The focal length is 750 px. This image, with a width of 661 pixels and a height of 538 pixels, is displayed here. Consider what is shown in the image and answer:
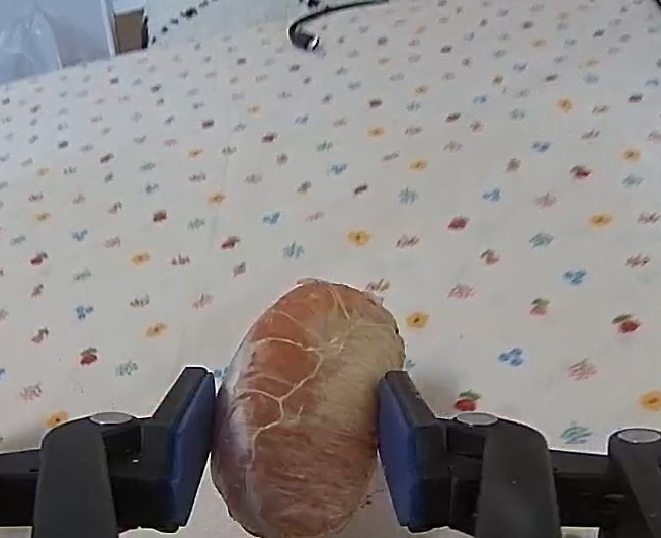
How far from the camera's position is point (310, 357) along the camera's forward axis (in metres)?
0.133

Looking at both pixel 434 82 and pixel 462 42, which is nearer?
pixel 434 82

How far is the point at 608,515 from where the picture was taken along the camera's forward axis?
86 mm

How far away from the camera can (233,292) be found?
267 mm

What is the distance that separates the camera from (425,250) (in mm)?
268

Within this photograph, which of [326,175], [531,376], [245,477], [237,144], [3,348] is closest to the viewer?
[245,477]

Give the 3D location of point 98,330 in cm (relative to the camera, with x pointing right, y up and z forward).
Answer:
(-8.3, -2.3, 26.4)

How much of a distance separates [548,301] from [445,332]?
0.114 feet

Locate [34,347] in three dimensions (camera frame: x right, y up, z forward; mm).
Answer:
(-108, -30, 263)

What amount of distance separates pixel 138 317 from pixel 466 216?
12.6 centimetres

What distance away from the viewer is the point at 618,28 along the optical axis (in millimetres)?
396

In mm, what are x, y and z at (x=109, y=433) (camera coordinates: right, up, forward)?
(-29, -22, 96)

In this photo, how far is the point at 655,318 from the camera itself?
8.61 inches

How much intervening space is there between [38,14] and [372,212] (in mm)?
1477

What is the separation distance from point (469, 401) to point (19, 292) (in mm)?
189

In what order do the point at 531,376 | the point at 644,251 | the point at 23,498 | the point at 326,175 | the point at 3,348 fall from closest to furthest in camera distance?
the point at 23,498 < the point at 531,376 < the point at 644,251 < the point at 3,348 < the point at 326,175

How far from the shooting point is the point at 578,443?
0.621 feet

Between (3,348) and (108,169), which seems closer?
(3,348)

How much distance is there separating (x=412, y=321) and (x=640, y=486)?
0.162 metres

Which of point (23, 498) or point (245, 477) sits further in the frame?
point (245, 477)

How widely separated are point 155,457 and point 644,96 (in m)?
0.307

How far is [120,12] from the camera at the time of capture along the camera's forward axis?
5.378 ft

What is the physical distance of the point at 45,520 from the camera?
0.070 meters
